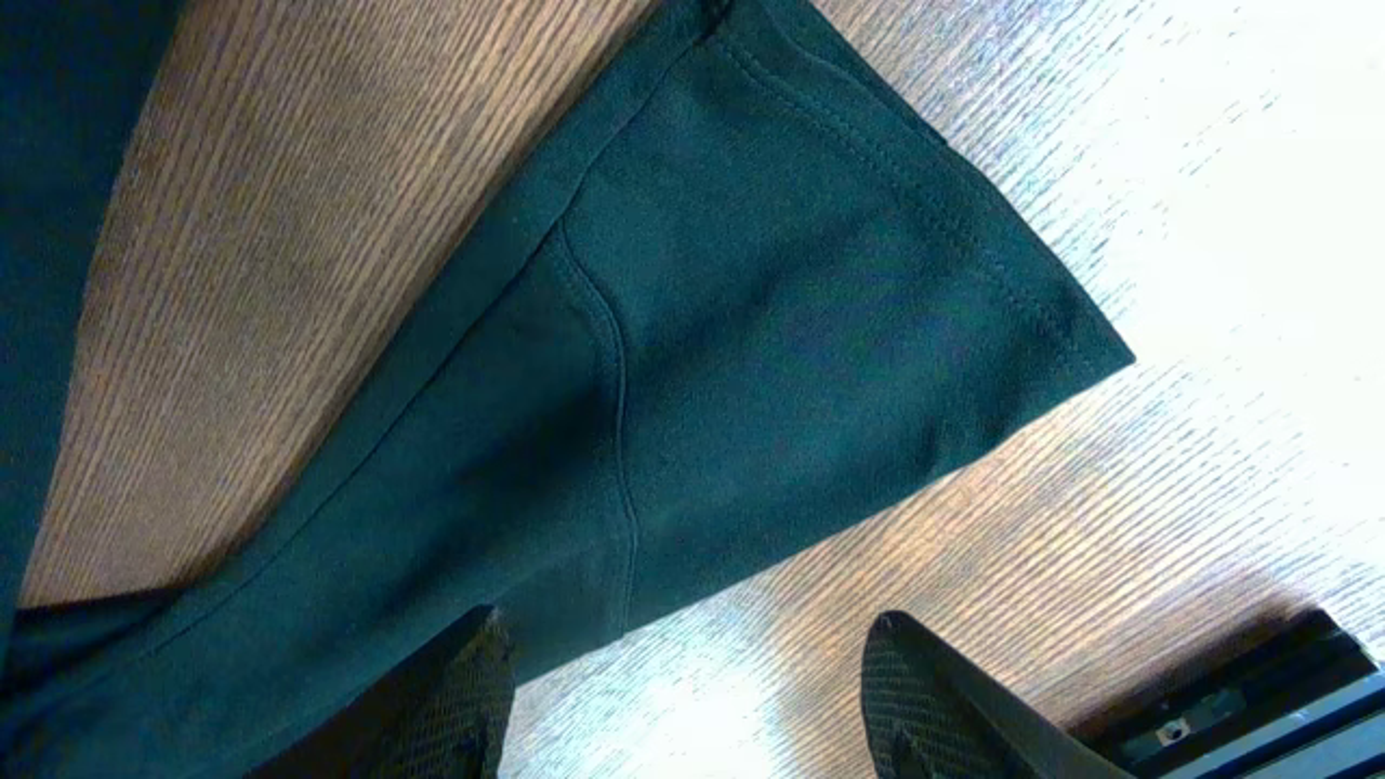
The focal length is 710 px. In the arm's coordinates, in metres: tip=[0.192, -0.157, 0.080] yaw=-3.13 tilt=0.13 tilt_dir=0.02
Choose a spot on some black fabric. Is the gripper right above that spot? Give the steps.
Black fabric: pixel (747, 321)
Where the gripper would land: (734, 377)
Gap right in the picture ≈ 0.002 m
Gap up in the picture ≈ 0.015 m
Picture right, in the arm's axes = (cos(yaw), sin(yaw)) = (cos(-3.13), sin(-3.13)) = (-1.000, -0.012)
Picture up, in the arm's axes = (-sin(yaw), cos(yaw)) = (0.012, -1.000)
Move = gap right * picture right + gap up * picture up = 0.002 * (-1.000, -0.012) + 0.015 * (0.012, -1.000) = (-0.002, -0.015) m
Target = tip + move = (0.192, -0.157) + (-0.002, -0.015) = (0.190, -0.172) m
Distance to move = sqrt((-0.002)^2 + (-0.015)^2) = 0.015 m
Lined up (within 0.02 m)? 0.015 < 0.02, so yes
